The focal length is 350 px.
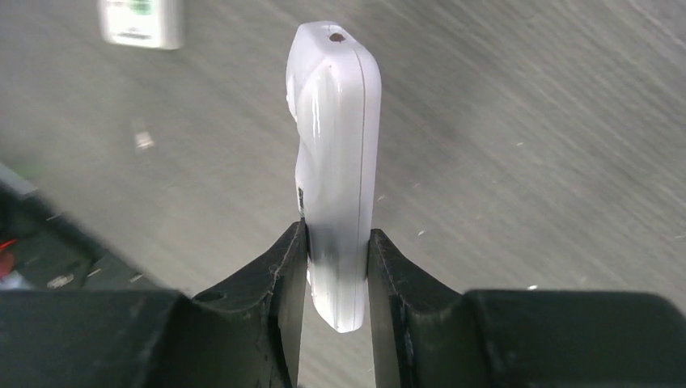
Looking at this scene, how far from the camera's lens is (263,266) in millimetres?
97

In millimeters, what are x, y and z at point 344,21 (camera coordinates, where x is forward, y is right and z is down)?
(191, 0, -95)

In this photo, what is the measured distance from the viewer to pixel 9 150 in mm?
256

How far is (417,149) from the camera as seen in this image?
0.208 metres

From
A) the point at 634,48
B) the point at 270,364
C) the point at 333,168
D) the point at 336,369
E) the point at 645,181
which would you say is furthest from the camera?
the point at 336,369

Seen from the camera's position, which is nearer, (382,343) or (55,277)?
(382,343)

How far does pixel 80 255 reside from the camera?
0.273 meters

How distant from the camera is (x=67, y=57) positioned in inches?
8.80

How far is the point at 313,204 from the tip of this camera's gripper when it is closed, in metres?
0.032

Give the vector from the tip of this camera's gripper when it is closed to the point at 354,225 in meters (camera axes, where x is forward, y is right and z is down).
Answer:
(-0.028, 0.006, -0.006)

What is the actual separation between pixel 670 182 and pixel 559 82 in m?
0.085

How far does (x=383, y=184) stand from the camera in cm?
21.9

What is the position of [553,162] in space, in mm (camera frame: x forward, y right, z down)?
(198, 119, -18)

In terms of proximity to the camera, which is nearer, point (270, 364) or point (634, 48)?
point (270, 364)

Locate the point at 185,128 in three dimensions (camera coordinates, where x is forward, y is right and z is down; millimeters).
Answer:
(227, -104, -43)

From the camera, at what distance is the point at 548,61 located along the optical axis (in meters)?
0.181

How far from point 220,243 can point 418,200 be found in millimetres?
145

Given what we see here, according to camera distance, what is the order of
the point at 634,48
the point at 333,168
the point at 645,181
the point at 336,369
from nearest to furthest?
the point at 333,168 < the point at 634,48 < the point at 645,181 < the point at 336,369

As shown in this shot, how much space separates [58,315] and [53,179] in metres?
0.297

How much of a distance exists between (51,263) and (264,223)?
0.612 ft

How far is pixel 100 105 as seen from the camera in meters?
0.231

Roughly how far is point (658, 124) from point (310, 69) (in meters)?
0.195

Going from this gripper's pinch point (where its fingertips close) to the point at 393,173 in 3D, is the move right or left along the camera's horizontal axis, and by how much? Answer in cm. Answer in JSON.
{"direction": "right", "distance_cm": 3.3}

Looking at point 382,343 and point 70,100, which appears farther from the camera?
point 70,100

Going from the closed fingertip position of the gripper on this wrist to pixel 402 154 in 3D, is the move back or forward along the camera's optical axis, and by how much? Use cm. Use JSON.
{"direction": "forward", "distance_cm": 6.1}

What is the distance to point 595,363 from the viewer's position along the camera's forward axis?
3.0 cm

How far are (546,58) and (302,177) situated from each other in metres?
0.149
